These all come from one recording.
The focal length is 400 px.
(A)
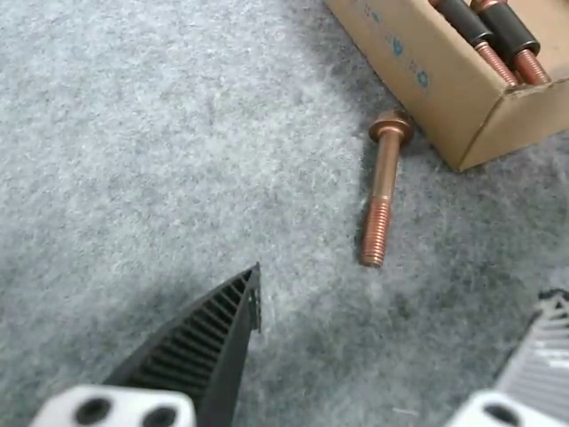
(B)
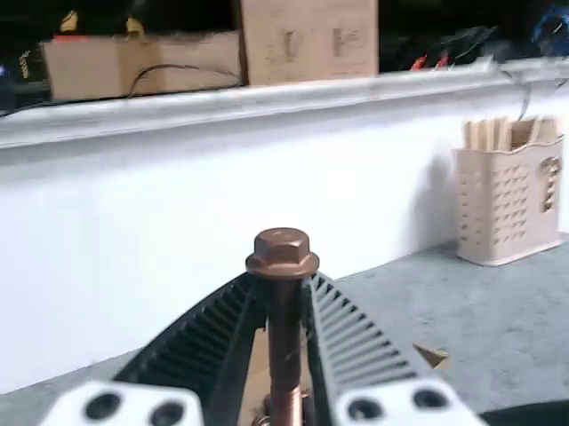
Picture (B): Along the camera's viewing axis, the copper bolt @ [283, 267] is 112 mm out.
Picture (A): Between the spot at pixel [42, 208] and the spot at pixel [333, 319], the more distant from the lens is the spot at pixel [42, 208].
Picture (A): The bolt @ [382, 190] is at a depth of 176 mm.
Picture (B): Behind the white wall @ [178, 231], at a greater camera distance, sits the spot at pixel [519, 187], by 90 mm.
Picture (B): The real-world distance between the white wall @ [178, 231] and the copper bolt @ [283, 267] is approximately 382 mm.
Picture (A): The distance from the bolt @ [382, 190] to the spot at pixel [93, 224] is 132 mm.
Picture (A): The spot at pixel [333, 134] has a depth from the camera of 204 mm.
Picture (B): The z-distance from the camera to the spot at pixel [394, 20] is 661 mm.
